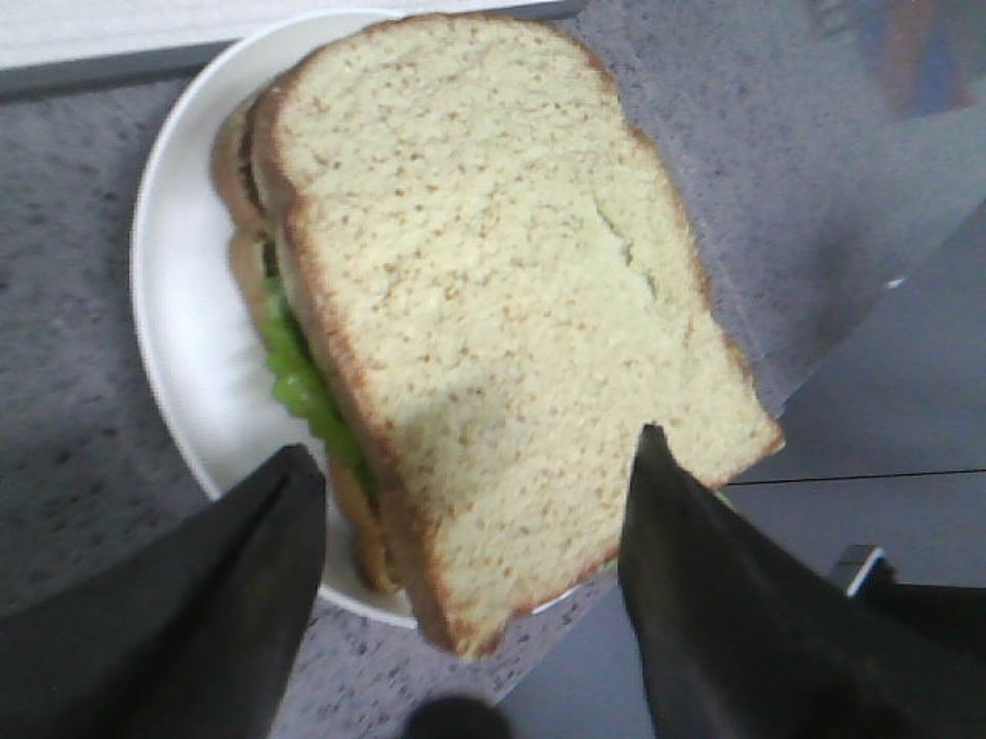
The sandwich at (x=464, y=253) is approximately 12.0 cm in width.
